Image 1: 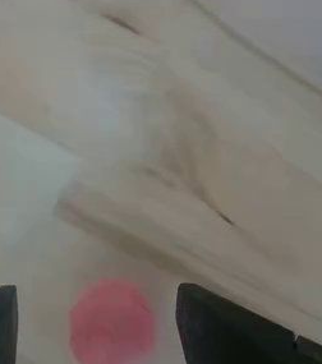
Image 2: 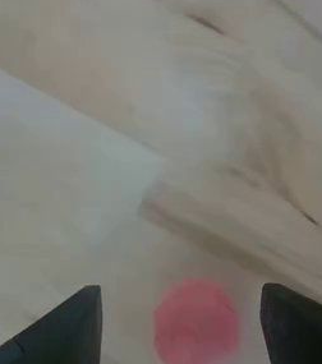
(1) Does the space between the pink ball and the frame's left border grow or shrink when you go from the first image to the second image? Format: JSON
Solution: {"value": "grow"}
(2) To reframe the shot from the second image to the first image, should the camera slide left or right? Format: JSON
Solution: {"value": "right"}
